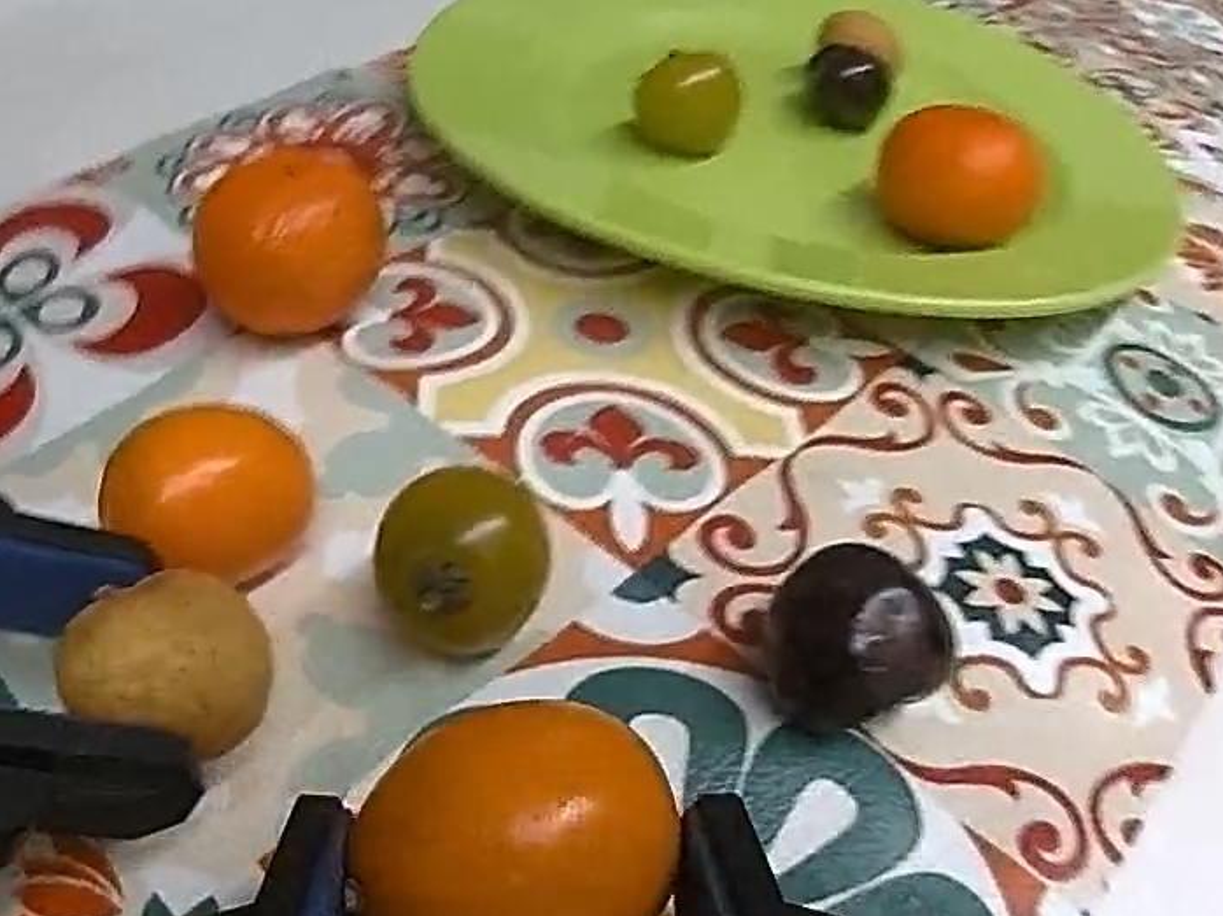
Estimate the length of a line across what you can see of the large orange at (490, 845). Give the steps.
Physical size: about 3.6 cm
Edge pixels: (349, 845), (678, 845)
Size in the image = 678 - 349 = 329 px
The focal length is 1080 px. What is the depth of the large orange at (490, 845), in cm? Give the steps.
Depth = focal length * physical size / size in the image = 1080 * 3.6 / 329 = 11.8 cm
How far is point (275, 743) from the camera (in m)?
0.155
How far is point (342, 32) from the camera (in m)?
0.340
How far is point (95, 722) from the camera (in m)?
0.116
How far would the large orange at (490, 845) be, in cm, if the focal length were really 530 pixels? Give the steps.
Depth = focal length * physical size / size in the image = 530 * 3.6 / 329 = 5.8 cm
